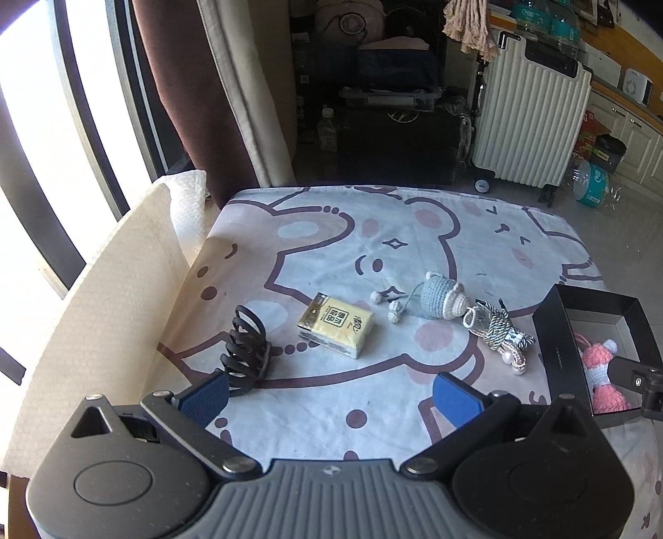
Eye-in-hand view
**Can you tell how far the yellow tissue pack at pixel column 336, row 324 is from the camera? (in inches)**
It's about 13.3in away.

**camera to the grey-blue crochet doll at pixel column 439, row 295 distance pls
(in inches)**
About 13.3in from the camera.

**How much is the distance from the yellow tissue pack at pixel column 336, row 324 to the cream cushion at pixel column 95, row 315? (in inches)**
Roughly 10.3in.

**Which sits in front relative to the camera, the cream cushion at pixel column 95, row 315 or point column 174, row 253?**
Should be the cream cushion at pixel column 95, row 315.

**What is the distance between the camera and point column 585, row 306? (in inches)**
Roughly 13.0in from the viewpoint.

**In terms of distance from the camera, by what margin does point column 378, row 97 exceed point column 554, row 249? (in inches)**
Looks like 8.9in.

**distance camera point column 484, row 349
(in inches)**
I'd estimate 13.3in.

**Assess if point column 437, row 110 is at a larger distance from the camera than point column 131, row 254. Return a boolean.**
True

